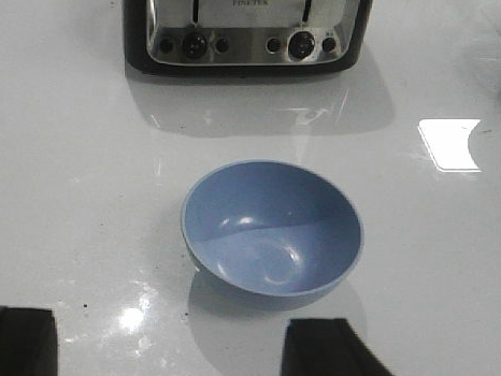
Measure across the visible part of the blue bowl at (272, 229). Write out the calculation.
True size: about 13.3 cm
Opposite edges: (182, 218), (361, 238)
Size in pixels = sqrt((361 - 182)^2 + (238 - 218)^2) = 180 px
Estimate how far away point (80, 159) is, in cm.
51.5
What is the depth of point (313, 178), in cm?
42.9
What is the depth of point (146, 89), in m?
0.591
